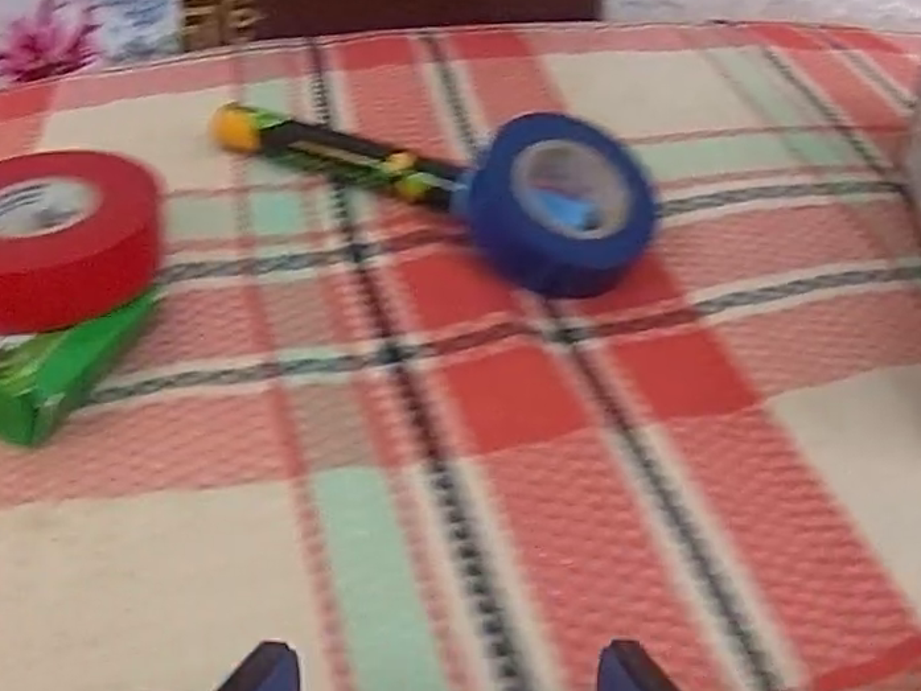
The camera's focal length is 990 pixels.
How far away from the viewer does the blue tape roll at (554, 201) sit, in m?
0.288 m.

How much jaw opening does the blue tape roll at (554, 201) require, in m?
0.054 m.

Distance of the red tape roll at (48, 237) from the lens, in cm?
24.3 cm.

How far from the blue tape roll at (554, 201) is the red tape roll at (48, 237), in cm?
14.6 cm.

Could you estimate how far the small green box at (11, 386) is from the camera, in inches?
8.9 in.

